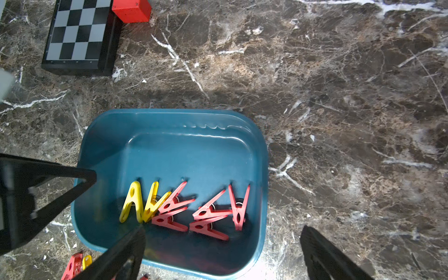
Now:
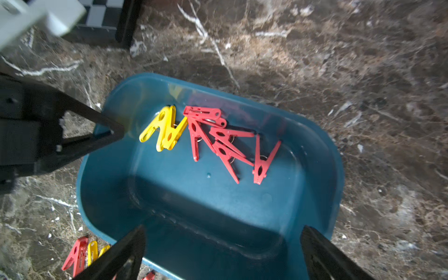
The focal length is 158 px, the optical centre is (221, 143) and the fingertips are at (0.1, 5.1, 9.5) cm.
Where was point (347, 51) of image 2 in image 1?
[293, 59]
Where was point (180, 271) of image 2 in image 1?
[175, 262]
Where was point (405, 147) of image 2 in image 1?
[347, 132]
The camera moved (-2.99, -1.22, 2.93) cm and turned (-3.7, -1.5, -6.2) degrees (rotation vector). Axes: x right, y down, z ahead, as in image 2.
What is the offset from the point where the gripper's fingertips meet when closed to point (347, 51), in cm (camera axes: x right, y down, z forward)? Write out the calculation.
In image 1: (293, 59)
Lens distortion: small
Without the rotation = (293, 59) rotated by (3.7, 1.5, 6.2) degrees = (310, 53)
Disparity in x = 310 - 347 = -37 px
Pixels from centre = 310 - 221 = 89 px
Depth = (focal length * move right - pixels from centre * move ahead) / disparity = (158 * (-2.99) - 89 * 2.93) / (-37) = (-472.42 - 260.77) / (-37) = -733.19 / (-37) = 19.8 cm
Right of the camera: about 15.9 cm
Down from the camera: about -10.9 cm
From the fingertips = (right, down, depth) - fingertips = (15.9, -10.9, 19.8) - (0.1, 5.1, 9.5) = (15.8, -16.0, 10.3) cm
Is that point where the fingertips would close? no
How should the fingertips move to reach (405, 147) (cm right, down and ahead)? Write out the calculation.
In image 1: (347, 132)
Lens distortion: small
Without the rotation = (347, 132) rotated by (3.7, 1.5, 6.2) degrees = (355, 136)
Disparity in x = 355 - 405 = -50 px
Pixels from centre = 355 - 221 = 134 px
Depth = (focal length * move right - pixels from centre * move ahead) / disparity = (158 * (-2.99) - 134 * 2.93) / (-50) = (-472.42 - 392.62) / (-50) = -865.04 / (-50) = 17.3 cm
Right of the camera: about 20.3 cm
Down from the camera: about 0.3 cm
From the fingertips = (right, down, depth) - fingertips = (20.3, 0.3, 17.3) - (0.1, 5.1, 9.5) = (20.2, -4.8, 7.8) cm
Is that point where the fingertips would close? no
